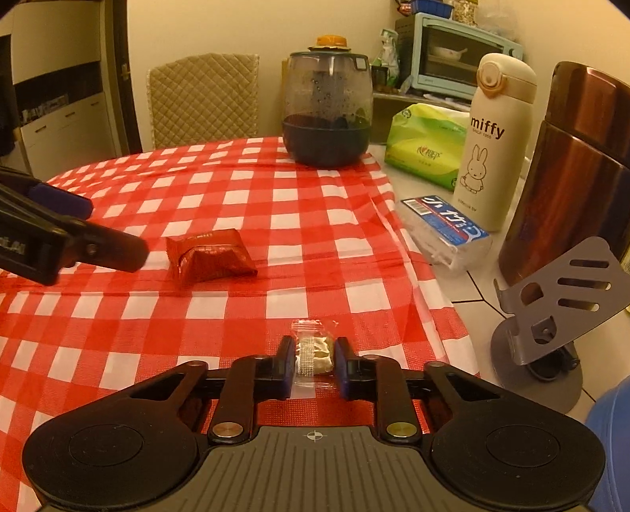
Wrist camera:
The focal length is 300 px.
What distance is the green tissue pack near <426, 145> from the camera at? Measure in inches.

14

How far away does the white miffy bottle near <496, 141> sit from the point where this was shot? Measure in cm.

23

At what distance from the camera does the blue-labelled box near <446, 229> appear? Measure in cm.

23

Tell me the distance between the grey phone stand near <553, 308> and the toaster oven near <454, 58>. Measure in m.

1.06

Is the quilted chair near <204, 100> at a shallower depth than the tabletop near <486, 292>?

No

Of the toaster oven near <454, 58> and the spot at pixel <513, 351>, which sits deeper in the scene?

toaster oven near <454, 58>

